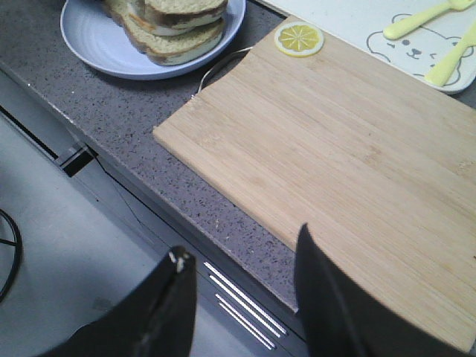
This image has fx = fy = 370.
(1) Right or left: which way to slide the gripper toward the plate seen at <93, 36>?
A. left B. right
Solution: A. left
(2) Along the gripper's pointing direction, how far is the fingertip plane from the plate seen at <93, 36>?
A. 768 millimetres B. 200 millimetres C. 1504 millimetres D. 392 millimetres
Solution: D. 392 millimetres
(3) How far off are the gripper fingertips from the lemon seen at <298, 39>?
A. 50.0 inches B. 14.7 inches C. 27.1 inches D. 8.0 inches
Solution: B. 14.7 inches
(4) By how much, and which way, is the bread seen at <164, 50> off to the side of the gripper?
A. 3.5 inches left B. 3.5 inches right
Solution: A. 3.5 inches left
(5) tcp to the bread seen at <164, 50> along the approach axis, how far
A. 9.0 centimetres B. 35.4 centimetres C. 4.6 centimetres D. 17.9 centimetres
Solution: B. 35.4 centimetres
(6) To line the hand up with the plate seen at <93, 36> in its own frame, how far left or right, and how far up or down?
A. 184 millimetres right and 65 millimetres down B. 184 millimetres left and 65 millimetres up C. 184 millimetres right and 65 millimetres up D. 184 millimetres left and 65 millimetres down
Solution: B. 184 millimetres left and 65 millimetres up
